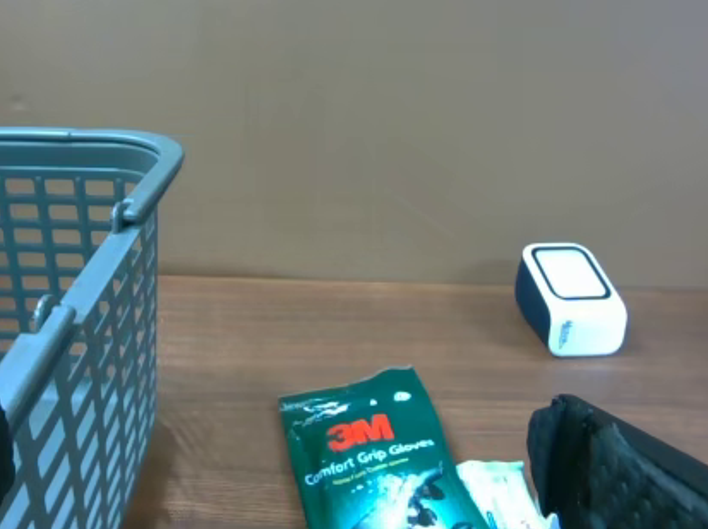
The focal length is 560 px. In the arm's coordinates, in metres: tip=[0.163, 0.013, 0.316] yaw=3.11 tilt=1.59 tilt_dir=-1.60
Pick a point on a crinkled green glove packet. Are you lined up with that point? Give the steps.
Crinkled green glove packet: pixel (378, 481)
Spot straight below the gripper: below the image
Gap right in the image ≈ 0.082 m
Gap up in the image ≈ 0.240 m
Image right, in the arm's axes = (cos(yaw), sin(yaw)) = (cos(3.11), sin(3.11)) = (-1.000, 0.032)
Image up, in the arm's axes = (-sin(yaw), cos(yaw)) = (-0.032, -1.000)
Move = gap right × image right + gap up × image up = 0.082 × (-1.000, 0.032) + 0.240 × (-0.032, -1.000) = (-0.090, -0.237) m
New position = tip + move = (0.163, 0.013) + (-0.090, -0.237) = (0.073, -0.224) m
Distance to move = √((-0.090)² + (-0.237)²) = 0.254 m
Lined up (within 0.02 m)? 0.254 ≥ 0.02, so no
